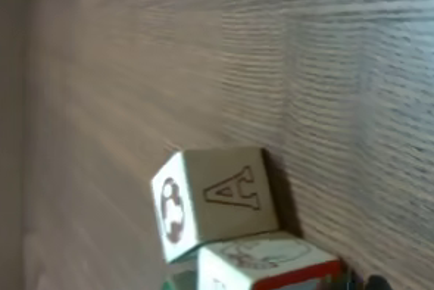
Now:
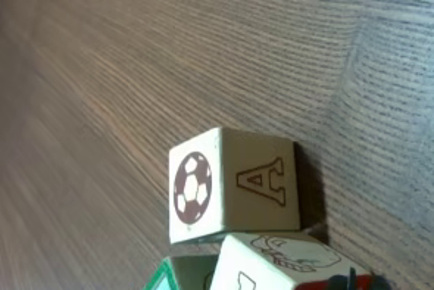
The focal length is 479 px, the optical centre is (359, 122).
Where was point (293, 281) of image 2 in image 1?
[251, 279]
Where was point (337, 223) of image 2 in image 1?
[306, 216]
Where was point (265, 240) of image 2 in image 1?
[237, 246]
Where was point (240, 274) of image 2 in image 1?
[214, 281]
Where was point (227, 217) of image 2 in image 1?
[199, 231]
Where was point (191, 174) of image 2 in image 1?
[170, 198]
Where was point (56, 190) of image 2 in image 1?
[105, 231]
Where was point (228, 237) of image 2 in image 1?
[202, 249]
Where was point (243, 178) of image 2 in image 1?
[211, 193]
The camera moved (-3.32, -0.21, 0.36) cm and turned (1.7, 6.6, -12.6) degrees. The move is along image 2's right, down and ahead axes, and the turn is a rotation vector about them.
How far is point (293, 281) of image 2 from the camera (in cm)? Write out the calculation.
Same point in image 1: (251, 279)
Lens distortion: small
With the camera's turn undone = (251, 279) rotated by (-1.7, -6.6, 12.6) degrees = (155, 266)
Disparity in x = 155 - 293 = -138 px
Pixels from centre = 155 - 359 = -204 px
Depth = (focal length * move right - pixels from centre * move ahead) / disparity = (479 * (-3.32) - (-204) * 0.36) / (-138) = (-1590.28 - (-73.44)) / (-138) = -1516.84 / (-138) = 11.0 cm
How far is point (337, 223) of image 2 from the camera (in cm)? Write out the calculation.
Same point in image 1: (306, 216)
Lens distortion: small
With the camera's turn undone = (306, 216) rotated by (-1.7, -6.6, 12.6) degrees = (228, 213)
Disparity in x = 228 - 337 = -109 px
Pixels from centre = 228 - 359 = -131 px
Depth = (focal length * move right - pixels from centre * move ahead) / disparity = (479 * (-3.32) - (-131) * 0.36) / (-109) = (-1590.28 - (-47.16)) / (-109) = -1543.12 / (-109) = 14.2 cm
